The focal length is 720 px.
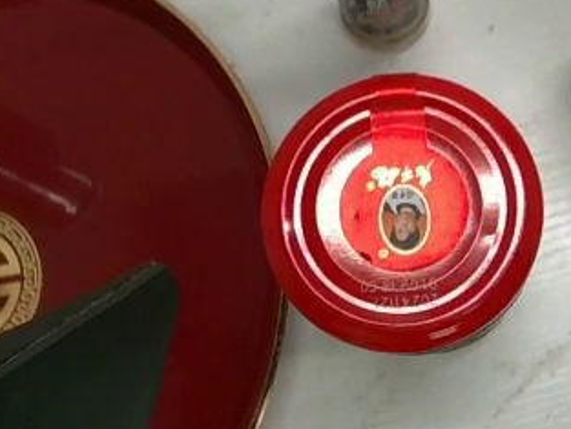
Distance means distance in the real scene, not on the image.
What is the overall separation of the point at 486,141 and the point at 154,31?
21.9 cm

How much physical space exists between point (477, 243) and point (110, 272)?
204 millimetres

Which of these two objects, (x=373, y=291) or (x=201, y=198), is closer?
(x=373, y=291)

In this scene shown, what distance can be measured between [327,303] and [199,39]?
0.182 metres

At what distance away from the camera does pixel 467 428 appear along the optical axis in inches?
10.85

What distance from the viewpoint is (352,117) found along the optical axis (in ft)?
0.553

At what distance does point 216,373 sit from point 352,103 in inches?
6.52

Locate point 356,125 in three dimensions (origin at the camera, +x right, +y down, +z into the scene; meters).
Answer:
(0.017, -0.021, 0.168)

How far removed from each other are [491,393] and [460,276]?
0.457 feet

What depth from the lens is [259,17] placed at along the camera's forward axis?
33.3cm

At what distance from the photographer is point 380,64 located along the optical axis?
1.029ft

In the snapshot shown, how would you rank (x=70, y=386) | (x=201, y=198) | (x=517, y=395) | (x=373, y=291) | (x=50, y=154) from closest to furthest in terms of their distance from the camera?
(x=70, y=386) → (x=373, y=291) → (x=517, y=395) → (x=201, y=198) → (x=50, y=154)

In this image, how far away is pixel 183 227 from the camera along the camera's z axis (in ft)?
1.043

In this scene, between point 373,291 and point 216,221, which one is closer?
point 373,291

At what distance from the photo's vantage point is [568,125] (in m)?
0.287

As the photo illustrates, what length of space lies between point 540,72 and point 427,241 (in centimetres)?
17.0

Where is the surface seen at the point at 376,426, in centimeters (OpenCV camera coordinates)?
(3.6, 8.4, 28.5)

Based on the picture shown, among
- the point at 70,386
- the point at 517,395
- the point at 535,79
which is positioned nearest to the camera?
the point at 70,386

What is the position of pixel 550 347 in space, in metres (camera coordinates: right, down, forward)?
(0.104, 0.053, 0.273)

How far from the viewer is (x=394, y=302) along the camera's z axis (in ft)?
0.518

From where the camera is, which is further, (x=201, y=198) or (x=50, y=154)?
(x=50, y=154)

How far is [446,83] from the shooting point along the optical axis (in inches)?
6.53

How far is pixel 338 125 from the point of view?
169mm
